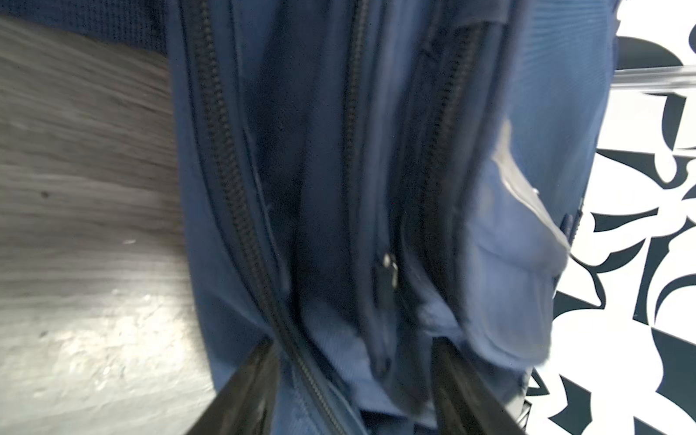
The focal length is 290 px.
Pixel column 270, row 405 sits 0.071 m from the camera.
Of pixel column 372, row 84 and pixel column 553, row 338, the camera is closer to pixel column 372, row 84.
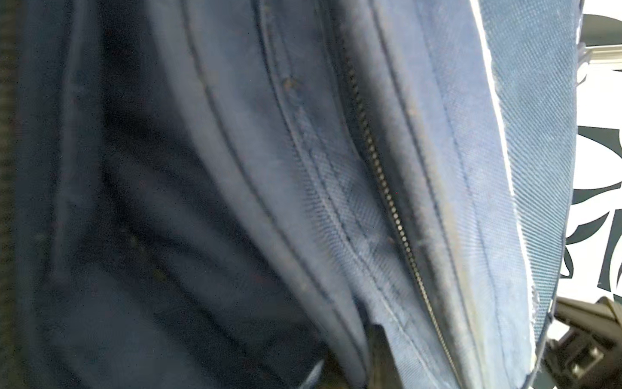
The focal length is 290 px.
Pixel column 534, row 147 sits 0.104 m from the camera.
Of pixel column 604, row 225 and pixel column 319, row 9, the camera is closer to pixel column 319, row 9.
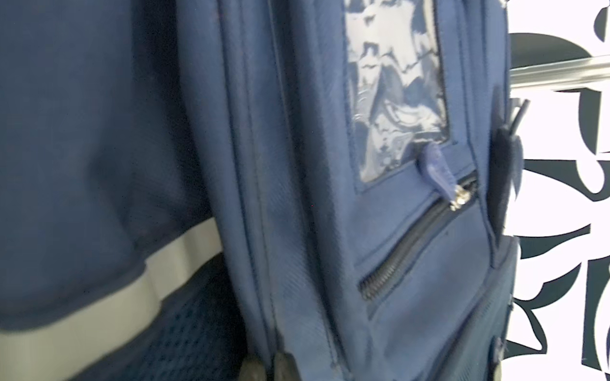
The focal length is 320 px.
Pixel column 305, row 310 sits 0.101 m from the camera.
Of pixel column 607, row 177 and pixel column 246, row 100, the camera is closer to pixel column 246, row 100.
